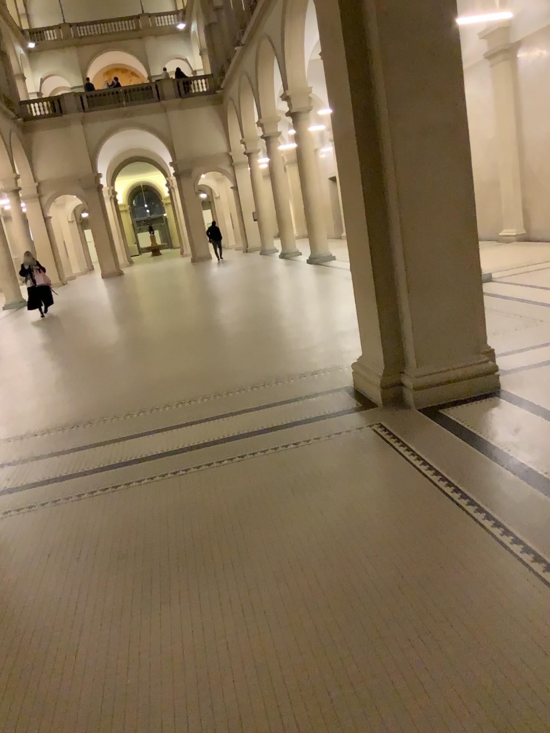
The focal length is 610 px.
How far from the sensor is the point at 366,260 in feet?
15.4

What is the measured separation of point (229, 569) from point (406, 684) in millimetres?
1095

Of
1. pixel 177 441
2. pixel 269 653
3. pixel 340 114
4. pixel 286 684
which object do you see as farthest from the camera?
pixel 177 441

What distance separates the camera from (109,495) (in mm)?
4008

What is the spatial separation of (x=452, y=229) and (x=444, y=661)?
10.5 feet

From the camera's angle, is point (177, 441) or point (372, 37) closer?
point (372, 37)

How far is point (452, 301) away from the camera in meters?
4.60

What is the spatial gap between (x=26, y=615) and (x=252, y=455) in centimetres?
186

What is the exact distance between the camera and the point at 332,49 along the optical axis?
4.39 m

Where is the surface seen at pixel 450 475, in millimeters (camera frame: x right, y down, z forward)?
(999, 663, 3449)

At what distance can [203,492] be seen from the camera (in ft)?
12.5

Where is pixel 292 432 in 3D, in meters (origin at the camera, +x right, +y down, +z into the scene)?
(0.14, 0.56, 4.58)

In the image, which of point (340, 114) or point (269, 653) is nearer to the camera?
point (269, 653)

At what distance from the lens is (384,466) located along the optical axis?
3730 mm

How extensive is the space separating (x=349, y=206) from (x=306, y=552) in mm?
2685

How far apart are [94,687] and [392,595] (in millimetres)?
1210

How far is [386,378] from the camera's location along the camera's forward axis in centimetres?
477

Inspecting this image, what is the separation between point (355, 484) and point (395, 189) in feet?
7.08

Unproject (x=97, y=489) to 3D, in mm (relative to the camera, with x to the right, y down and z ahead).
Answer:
(-1195, 890, 4125)

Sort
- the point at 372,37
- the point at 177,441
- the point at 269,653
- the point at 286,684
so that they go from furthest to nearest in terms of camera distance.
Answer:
the point at 177,441
the point at 372,37
the point at 269,653
the point at 286,684

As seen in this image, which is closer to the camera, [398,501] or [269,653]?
[269,653]

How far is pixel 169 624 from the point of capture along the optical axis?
2572 mm

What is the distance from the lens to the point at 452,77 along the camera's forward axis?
169 inches
